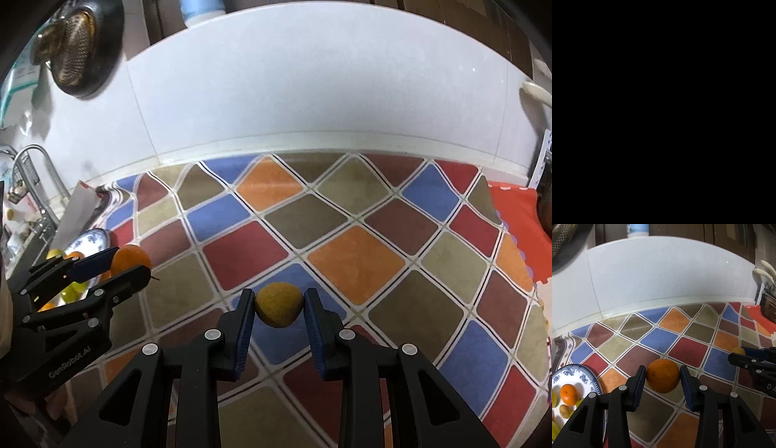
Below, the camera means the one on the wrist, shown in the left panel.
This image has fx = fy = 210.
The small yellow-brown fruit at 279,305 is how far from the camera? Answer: Around 4.2 inches.
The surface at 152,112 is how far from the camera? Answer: Around 9.7 inches.
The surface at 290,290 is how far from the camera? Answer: Around 4.4 inches.
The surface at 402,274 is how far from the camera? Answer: Around 6.3 inches.
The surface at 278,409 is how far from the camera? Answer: Around 4.1 inches.
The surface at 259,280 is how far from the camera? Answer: Around 7.1 inches.
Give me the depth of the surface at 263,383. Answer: Around 4.7 inches.
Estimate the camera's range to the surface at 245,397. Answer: Around 4.4 inches.
